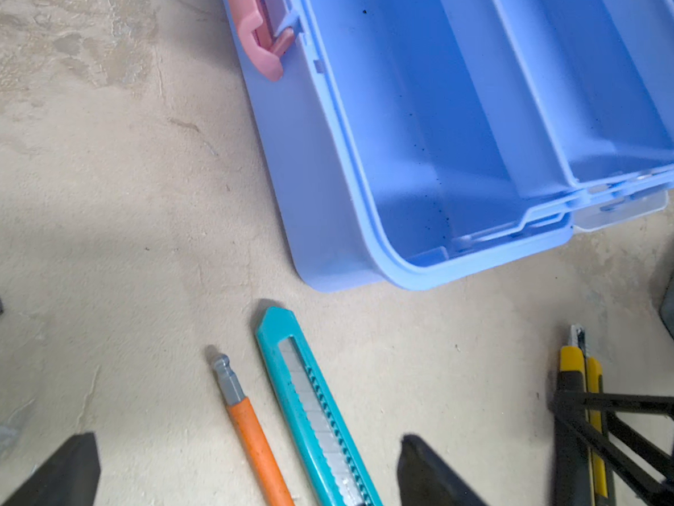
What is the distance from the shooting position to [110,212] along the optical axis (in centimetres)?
16.5

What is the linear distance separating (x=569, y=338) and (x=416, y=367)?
15.3cm

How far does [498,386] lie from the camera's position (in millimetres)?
291

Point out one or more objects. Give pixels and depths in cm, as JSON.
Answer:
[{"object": "slim orange-handled hex key", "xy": [269, 477], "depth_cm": 17.3}, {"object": "teal snap-blade knife", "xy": [323, 442], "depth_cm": 19.5}]

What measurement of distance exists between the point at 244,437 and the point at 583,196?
185 millimetres

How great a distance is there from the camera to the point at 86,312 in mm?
149

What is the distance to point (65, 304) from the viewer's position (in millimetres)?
145

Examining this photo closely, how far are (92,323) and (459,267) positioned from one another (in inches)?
6.43

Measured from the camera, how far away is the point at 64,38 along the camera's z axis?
0.555ft

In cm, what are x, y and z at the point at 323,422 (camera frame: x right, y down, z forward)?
(-0.9, 7.9, 19.7)

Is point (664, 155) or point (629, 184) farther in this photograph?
point (664, 155)

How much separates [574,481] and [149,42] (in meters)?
0.361

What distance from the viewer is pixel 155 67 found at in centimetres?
19.6

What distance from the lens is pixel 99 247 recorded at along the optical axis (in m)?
0.158

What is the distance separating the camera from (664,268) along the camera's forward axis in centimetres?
47.7

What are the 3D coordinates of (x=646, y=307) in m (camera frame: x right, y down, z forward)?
(0.274, 0.045, 0.433)

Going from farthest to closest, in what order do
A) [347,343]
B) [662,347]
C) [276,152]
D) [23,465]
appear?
[662,347] > [347,343] > [276,152] > [23,465]

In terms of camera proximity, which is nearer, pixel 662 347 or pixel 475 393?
pixel 475 393
